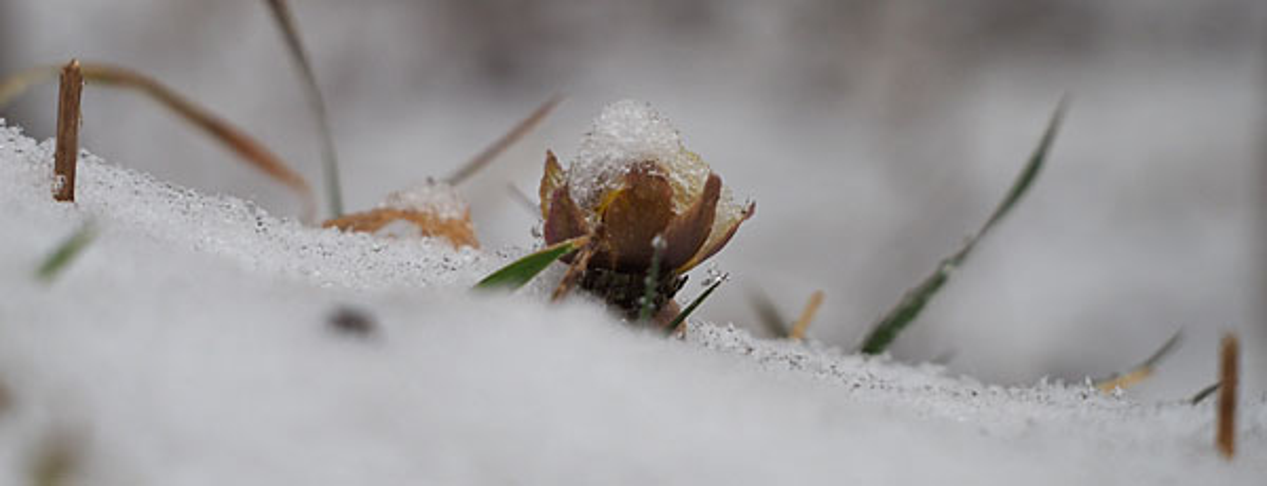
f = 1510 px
- Please give distance of the thin stick in snow at column 68, row 132 from the green leaf at column 959, row 256. Roughly is fine.
- 12 cm
- Please compare the green leaf at column 959, row 256 and the thin stick in snow at column 68, row 132 and say which is nearer to the camera.
- the thin stick in snow
